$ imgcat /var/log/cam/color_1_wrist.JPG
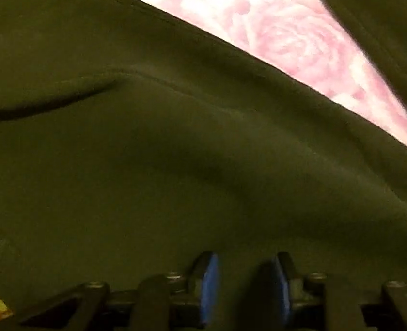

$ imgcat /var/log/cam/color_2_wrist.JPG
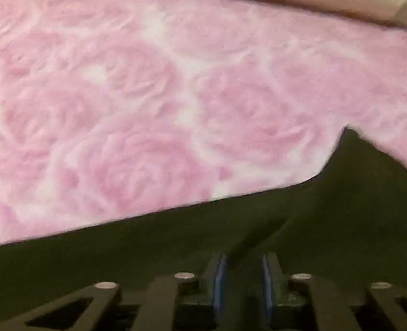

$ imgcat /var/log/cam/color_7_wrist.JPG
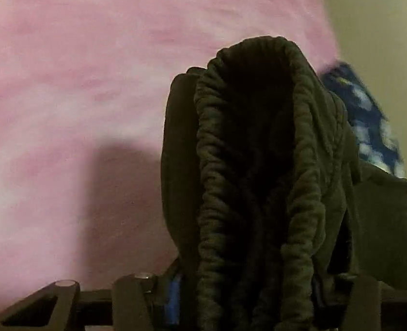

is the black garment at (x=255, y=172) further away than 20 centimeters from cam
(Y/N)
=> N.
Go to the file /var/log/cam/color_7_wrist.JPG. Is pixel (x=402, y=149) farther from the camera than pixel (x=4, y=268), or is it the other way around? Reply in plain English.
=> Pixel (x=402, y=149) is deeper.
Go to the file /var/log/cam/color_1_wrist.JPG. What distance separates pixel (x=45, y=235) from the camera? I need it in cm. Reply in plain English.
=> Depth: 14.7 centimeters.
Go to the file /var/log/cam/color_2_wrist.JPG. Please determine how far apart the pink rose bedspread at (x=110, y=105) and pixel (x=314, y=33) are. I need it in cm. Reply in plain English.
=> Estimated: 38.4 centimeters.
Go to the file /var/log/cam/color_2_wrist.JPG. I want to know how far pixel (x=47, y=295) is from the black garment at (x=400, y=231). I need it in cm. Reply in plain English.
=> I get 21.1 centimeters.
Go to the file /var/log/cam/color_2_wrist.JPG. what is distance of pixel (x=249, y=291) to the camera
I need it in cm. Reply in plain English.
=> About 16.5 centimeters.
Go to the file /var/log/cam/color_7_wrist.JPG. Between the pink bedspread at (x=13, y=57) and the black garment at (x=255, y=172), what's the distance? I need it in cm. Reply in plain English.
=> Looks like 18.7 centimeters.
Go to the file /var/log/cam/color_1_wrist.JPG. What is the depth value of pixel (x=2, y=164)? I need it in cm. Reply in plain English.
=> Somewhere near 15.2 centimeters.
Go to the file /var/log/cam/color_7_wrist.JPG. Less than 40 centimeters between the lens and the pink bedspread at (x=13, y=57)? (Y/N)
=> Y.
